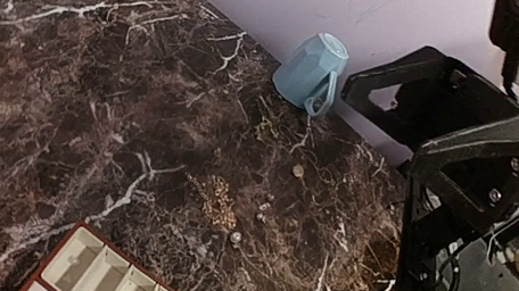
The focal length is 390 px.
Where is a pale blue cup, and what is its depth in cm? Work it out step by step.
Pixel: (310, 71)
Edge pixels: (289, 102), (344, 47)
Apparent size = √((344 - 289)² + (102 - 47)²) = 78 px
Physical size ≈ 12.2 cm
Distance = focal length × physical size / apparent size = 390 × 12.2 / 78 = 61.0 cm
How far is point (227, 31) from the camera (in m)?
0.647
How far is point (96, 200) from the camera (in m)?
0.316
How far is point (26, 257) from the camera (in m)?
0.247
